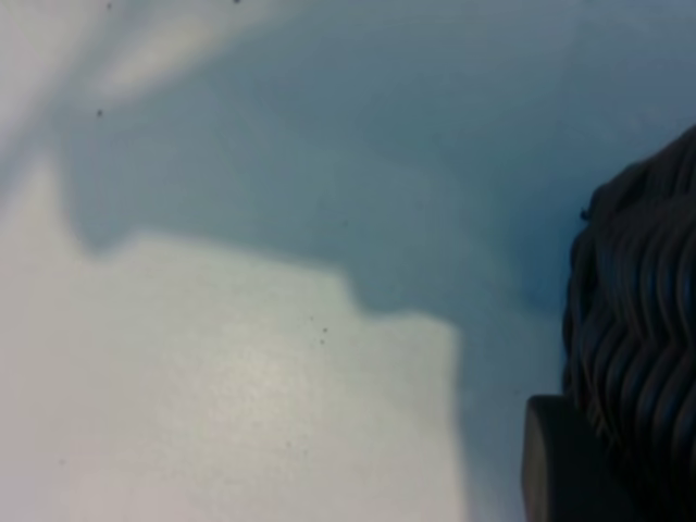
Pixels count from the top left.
The z-distance from the camera to the point at (388, 71) is 15 centimeters.
The depth of the point at (22, 375) is 16 centimeters.
The point at (454, 24) has a depth from the camera of 14 centimeters.
As the crow flies, the point at (146, 26) to the point at (10, 112) is 4 centimeters.
From the viewpoint of this photo, the point at (10, 112) is 15 centimeters away.
The image puts the point at (253, 112) at a depth of 15 centimeters.
The image puts the point at (211, 32) at a depth of 15 centimeters.
